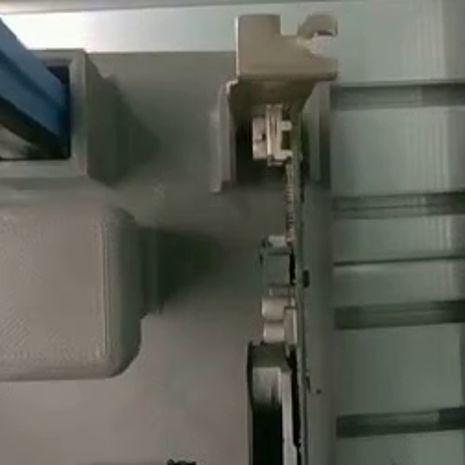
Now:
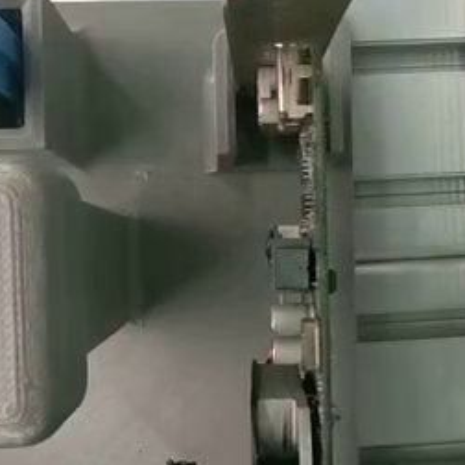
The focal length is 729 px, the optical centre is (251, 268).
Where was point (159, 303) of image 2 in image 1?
[173, 297]
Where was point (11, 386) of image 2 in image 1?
[103, 339]
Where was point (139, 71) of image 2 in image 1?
[157, 108]
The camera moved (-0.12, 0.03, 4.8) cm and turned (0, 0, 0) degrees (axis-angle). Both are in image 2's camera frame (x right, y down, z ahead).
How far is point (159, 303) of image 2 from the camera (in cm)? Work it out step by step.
Same point in image 1: (173, 297)
Lens distortion: small
Corrected for the turn = (173, 297) rotated by (0, 0, 0) degrees = (173, 297)
Shift in x = 173 - 159 = 14 px
Pixels from centre = 173 - 251 = -78 px
Depth = (focal length * move right - pixels from centre * move ahead) / shift = (729 * (-0.12) - (-78) * 4.8) / 14 = (-87.48 - (-374.4)) / 14 = 286.92 / 14 = 20.5 cm
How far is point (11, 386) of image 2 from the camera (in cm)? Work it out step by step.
Same point in image 1: (103, 339)
Lens distortion: small
Corrected for the turn = (103, 339) rotated by (0, 0, 0) degrees = (103, 339)
Shift in x = 103 - 11 = 92 px
Pixels from centre = 103 - 251 = -148 px
Depth = (focal length * move right - pixels from centre * move ahead) / shift = (729 * (-0.12) - (-148) * 4.8) / 92 = (-87.48 - (-710.4)) / 92 = 622.92 / 92 = 6.8 cm
